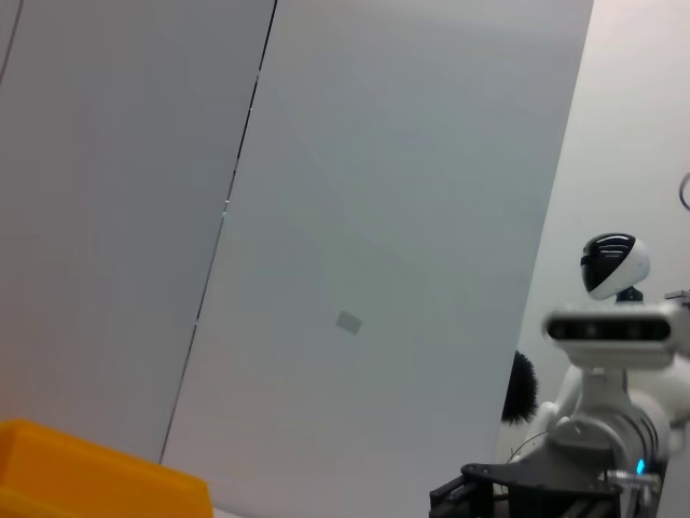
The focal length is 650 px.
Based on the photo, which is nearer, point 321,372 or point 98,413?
point 98,413

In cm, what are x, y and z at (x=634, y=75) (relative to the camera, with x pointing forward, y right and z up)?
(252.0, 112.5, 71.1)

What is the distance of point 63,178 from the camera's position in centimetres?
56.6

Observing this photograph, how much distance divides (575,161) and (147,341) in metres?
2.159

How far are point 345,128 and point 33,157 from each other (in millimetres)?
410

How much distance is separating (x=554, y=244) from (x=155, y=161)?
2105mm

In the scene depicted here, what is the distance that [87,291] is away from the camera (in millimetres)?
635

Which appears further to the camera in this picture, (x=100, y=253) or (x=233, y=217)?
(x=233, y=217)

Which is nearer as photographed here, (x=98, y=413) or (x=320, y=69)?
(x=98, y=413)

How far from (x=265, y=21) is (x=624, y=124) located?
2.040 m

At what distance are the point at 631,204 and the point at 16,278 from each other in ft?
7.832

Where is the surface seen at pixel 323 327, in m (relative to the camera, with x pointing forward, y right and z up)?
(0.827, -0.018, -0.083)

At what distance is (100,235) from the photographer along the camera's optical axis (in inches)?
24.95

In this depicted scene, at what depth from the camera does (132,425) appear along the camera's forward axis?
0.771 metres

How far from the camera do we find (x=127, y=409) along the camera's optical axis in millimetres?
755

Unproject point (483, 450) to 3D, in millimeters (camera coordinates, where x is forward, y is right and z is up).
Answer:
(776, 171, -222)

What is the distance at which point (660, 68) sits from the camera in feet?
8.226

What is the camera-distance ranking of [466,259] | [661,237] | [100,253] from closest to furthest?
1. [100,253]
2. [466,259]
3. [661,237]

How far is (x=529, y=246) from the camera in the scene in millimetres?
784

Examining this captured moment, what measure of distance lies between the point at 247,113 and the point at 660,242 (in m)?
2.065

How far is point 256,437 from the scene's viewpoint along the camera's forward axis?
831 millimetres

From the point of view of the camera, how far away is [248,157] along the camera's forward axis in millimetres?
862

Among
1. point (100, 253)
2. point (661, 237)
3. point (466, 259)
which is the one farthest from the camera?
point (661, 237)
